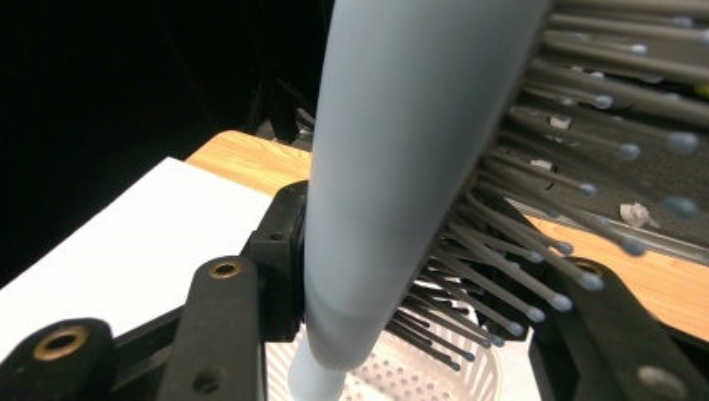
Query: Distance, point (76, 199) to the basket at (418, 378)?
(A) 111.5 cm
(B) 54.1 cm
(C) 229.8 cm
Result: A
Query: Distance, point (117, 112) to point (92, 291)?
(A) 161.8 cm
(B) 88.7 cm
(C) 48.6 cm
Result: B
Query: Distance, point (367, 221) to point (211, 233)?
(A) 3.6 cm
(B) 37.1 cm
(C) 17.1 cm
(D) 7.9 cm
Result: B
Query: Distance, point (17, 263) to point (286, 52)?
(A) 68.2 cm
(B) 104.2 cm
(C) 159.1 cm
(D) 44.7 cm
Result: B
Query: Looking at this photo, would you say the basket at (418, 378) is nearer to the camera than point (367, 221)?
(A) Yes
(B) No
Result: B
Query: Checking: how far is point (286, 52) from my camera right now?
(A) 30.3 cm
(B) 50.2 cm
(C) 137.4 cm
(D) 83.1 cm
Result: C
